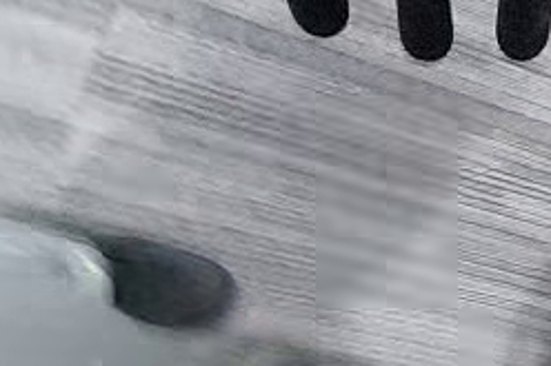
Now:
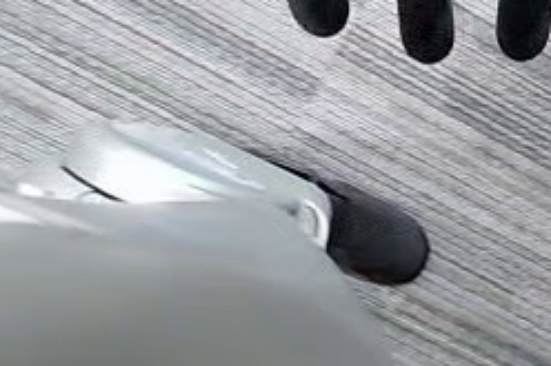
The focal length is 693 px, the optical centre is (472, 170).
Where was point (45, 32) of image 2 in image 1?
out of view
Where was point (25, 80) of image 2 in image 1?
out of view
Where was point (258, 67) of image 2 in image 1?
out of view
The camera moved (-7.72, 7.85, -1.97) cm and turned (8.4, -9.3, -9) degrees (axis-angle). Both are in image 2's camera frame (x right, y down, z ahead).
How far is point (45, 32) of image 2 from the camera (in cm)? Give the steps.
Match in image 1: out of view, so can't triangulate
Depth by eye: about 54.0 cm
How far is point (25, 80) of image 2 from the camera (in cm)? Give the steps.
Match in image 1: out of view, so can't triangulate
Depth by eye: about 53.4 cm
